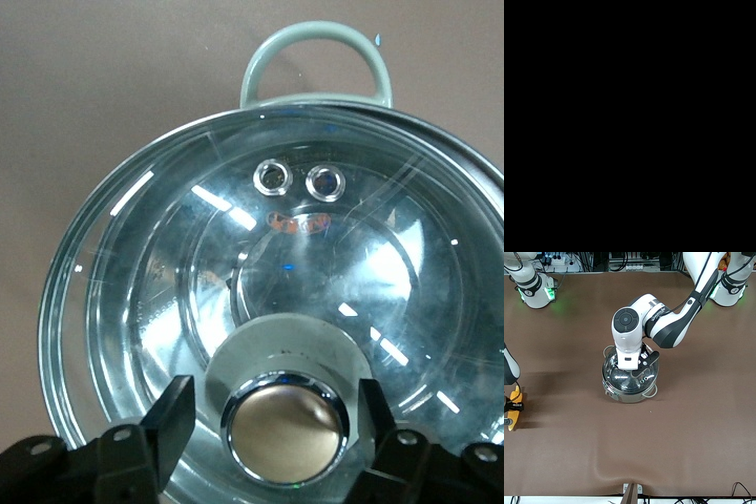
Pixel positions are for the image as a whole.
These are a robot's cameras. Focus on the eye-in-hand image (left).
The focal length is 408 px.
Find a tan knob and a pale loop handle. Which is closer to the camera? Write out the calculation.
Tan knob: pixel (282, 429), depth ≈ 13.7 cm
Pale loop handle: pixel (313, 53), depth ≈ 29.9 cm
Compare the depths: 13.7 < 29.9
Closer: tan knob
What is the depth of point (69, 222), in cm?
33.8
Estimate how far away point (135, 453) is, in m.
0.103
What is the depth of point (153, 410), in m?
0.128
